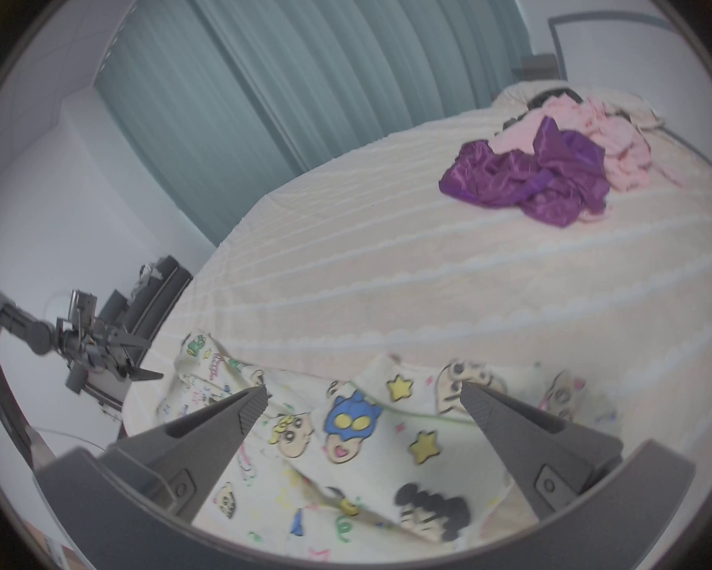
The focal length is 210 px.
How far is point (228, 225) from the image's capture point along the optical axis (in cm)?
188.3

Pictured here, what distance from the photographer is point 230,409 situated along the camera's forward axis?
0.061m

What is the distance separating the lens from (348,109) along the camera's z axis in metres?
1.049

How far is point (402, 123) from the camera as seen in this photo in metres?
1.074

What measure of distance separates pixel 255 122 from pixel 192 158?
0.760m

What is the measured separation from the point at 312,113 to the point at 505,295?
1.511 m

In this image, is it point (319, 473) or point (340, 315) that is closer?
point (319, 473)

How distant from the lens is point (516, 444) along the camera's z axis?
0.049 metres

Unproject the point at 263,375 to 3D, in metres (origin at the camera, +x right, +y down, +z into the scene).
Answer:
(-0.104, 0.102, 0.210)

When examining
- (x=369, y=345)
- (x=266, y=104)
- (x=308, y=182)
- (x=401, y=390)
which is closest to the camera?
(x=401, y=390)

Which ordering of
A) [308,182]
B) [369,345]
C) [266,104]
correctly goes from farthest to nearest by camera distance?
[266,104]
[308,182]
[369,345]

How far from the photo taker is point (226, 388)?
22.3 cm

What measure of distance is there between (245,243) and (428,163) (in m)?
0.643

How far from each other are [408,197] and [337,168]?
1.919 feet

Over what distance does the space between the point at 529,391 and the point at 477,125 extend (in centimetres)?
78.9

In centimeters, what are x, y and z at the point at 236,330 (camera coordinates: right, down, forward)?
(-21.6, 8.2, 33.7)

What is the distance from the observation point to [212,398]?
0.226 metres

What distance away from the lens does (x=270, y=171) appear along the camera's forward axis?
1426 millimetres

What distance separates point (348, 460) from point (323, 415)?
40 mm

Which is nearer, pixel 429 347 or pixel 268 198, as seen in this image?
pixel 429 347

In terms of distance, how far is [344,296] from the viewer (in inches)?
10.59

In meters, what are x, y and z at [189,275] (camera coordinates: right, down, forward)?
(-1.801, -0.105, 1.864)

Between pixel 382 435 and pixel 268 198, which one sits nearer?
pixel 382 435
